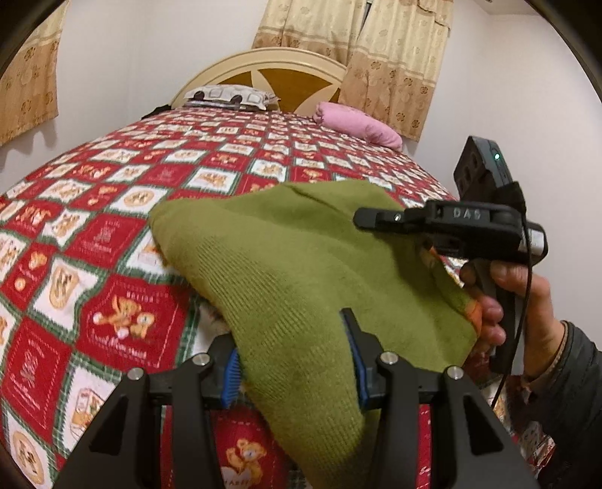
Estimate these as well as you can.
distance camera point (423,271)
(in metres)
0.17m.
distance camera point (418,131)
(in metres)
1.56m.
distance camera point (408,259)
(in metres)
0.17m.
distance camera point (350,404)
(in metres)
0.07m.
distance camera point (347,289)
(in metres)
0.13m.
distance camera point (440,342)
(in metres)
0.14m.
